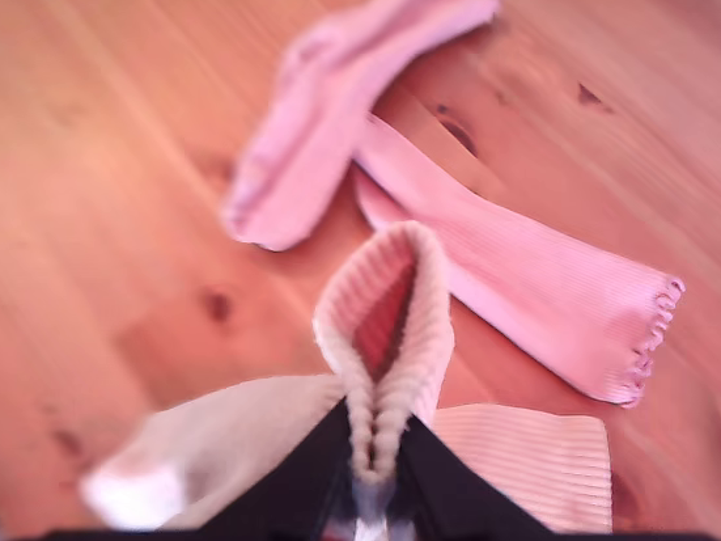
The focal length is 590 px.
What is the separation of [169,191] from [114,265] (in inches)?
2.11

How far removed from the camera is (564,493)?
27.1 cm

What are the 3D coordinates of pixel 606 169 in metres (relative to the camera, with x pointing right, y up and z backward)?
(0.150, 0.061, -0.364)

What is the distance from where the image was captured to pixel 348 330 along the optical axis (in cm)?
13.7

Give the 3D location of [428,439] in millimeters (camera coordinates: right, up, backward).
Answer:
(12, -30, -104)

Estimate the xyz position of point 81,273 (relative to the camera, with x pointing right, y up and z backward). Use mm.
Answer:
(-153, -2, -327)

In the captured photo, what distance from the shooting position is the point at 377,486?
10.4 cm

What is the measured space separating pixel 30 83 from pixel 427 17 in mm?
255

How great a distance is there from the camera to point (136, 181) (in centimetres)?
35.2

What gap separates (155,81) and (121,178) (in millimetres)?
73

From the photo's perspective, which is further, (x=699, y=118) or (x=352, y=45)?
(x=699, y=118)

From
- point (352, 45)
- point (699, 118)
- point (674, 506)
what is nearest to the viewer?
point (674, 506)

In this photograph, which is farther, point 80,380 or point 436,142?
point 436,142

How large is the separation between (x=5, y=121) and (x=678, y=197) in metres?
0.410

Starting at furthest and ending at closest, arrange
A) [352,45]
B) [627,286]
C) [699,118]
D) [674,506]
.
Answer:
1. [699,118]
2. [352,45]
3. [627,286]
4. [674,506]

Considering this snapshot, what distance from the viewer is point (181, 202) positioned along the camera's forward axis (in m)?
0.347

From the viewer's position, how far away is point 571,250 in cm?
32.8

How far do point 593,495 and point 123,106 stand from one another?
1.122ft

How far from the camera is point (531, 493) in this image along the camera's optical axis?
0.892 feet

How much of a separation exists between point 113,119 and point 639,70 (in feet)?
1.115

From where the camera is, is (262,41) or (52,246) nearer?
(52,246)

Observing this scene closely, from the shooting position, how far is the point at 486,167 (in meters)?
0.363

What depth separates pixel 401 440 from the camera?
105 mm
